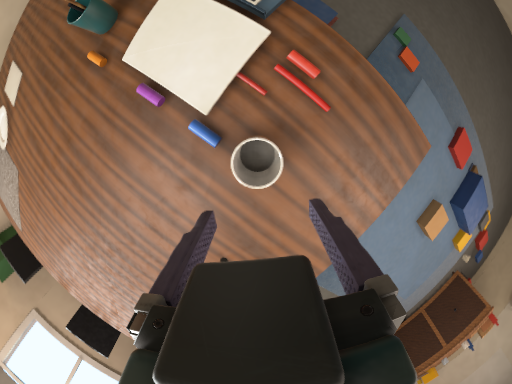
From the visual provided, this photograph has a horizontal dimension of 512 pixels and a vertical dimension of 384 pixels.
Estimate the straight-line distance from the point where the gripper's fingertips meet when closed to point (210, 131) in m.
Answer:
0.27

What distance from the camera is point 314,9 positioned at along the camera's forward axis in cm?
75.1

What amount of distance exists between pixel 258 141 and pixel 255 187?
0.12 metres

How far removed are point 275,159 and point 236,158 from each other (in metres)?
0.08

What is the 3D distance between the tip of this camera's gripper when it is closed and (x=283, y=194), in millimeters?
284

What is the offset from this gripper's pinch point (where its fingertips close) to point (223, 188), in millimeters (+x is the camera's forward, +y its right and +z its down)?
(275, -78, -26)

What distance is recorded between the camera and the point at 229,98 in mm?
376

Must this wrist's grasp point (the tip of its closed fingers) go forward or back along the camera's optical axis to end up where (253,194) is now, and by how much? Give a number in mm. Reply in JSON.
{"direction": "forward", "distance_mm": 278}

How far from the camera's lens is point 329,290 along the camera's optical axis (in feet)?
4.92

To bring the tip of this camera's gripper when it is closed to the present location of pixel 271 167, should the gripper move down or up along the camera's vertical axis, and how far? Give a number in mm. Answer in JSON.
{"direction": "up", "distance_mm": 69}

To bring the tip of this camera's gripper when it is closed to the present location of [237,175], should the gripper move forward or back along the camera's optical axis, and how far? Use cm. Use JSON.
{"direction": "forward", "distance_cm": 16.4}

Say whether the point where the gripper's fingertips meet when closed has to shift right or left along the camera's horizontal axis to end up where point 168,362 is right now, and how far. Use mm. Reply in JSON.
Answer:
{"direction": "left", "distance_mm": 19}

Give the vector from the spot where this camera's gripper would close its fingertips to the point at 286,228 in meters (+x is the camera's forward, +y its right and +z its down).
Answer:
(0.307, 0.069, 0.070)

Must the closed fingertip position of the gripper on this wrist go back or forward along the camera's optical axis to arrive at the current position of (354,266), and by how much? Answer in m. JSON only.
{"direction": "back", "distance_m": 0.088}

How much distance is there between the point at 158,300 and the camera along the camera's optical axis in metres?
0.07

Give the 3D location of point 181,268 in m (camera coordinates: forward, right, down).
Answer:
(0.095, -0.040, 0.041)

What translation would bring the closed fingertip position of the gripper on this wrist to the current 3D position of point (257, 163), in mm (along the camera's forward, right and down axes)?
(249, -2, -79)

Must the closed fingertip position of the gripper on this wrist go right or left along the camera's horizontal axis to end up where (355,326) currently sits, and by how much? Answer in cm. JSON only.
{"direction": "right", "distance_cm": 2.4}

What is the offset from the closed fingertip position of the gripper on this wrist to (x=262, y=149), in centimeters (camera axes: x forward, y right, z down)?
(23.8, 0.9, -10.7)

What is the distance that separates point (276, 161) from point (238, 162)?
74mm
